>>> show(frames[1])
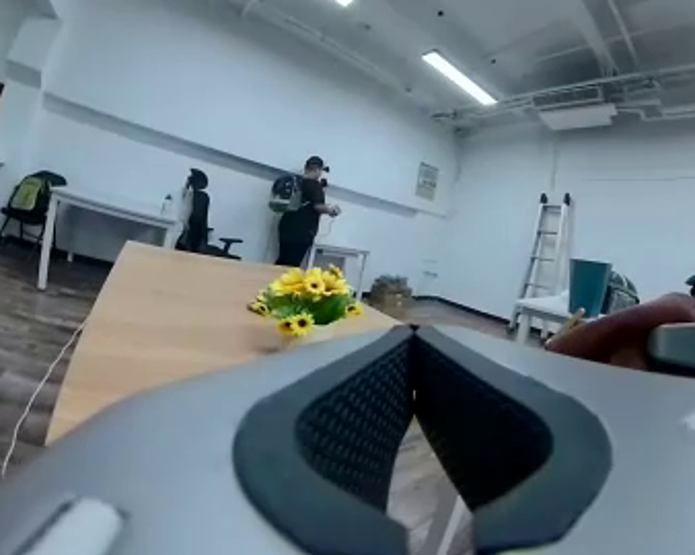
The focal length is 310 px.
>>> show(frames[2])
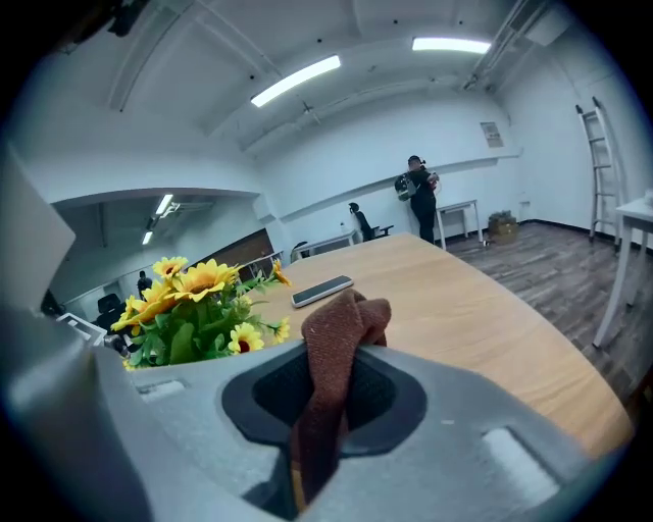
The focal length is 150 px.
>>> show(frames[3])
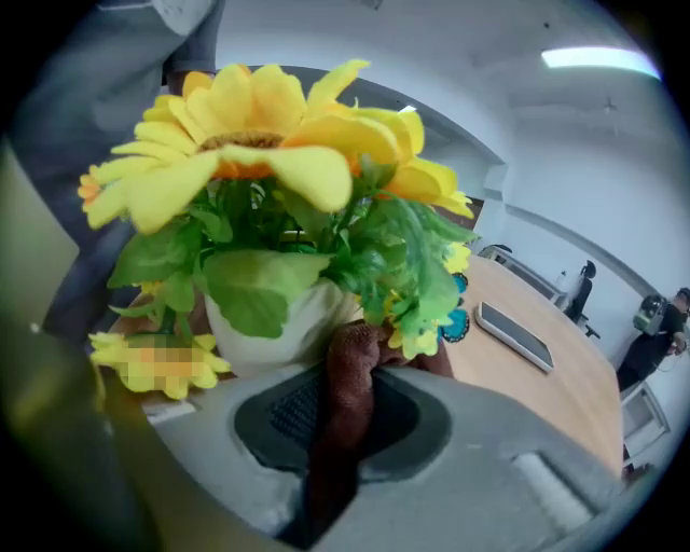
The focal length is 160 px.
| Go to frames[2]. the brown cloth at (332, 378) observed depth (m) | 0.08 |
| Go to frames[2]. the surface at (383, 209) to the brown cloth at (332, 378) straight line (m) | 3.06 |
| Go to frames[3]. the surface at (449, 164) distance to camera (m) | 3.11 |
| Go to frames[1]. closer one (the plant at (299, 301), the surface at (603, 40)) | plant at (299, 301) |
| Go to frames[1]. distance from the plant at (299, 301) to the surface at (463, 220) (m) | 4.67 |
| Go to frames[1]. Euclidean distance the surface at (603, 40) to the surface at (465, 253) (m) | 3.54 |
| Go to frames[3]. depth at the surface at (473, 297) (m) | 0.31 |
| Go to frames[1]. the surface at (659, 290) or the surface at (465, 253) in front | surface at (659, 290) |
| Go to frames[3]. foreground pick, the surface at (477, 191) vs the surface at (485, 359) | surface at (485, 359) |
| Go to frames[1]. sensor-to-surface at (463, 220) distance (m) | 4.73 |
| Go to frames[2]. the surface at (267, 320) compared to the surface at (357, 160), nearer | surface at (267, 320) |
